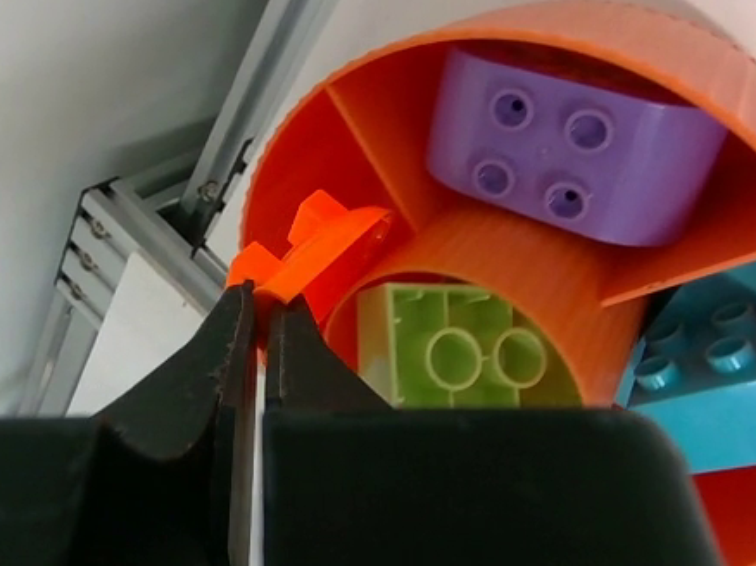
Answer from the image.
If the camera were level and pointing due south, would the partitioned orange bowl at (746, 204) be toward the west or east?
(A) east
(B) west
Answer: B
To turn away from the purple lego at (604, 164), should the wrist camera pan left or right?
(A) right
(B) left
Answer: B
